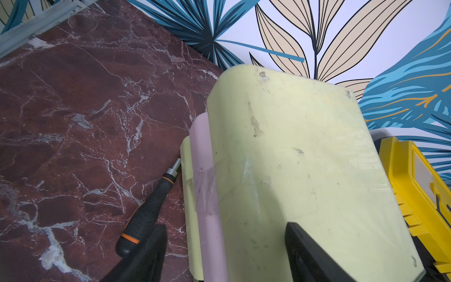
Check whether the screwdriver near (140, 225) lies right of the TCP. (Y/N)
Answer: N
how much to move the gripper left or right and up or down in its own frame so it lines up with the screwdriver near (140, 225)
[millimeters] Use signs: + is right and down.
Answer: (-122, 117)
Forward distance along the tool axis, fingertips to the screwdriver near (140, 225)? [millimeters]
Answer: 89
